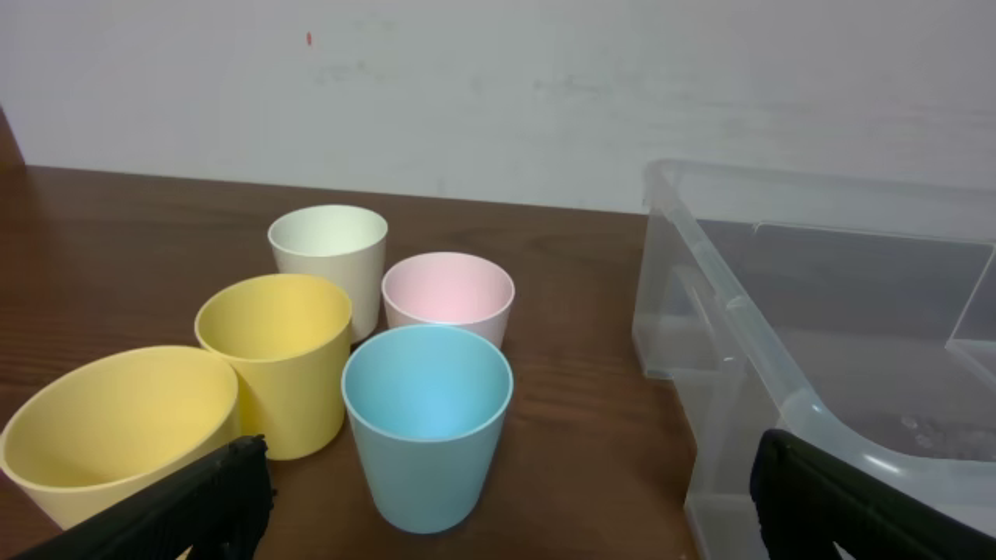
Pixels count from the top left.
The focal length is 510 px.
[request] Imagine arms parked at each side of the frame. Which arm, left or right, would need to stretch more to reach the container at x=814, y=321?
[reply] left
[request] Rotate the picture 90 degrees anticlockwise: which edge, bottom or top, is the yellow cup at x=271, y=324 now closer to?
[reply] bottom
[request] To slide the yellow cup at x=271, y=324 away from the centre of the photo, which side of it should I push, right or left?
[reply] right
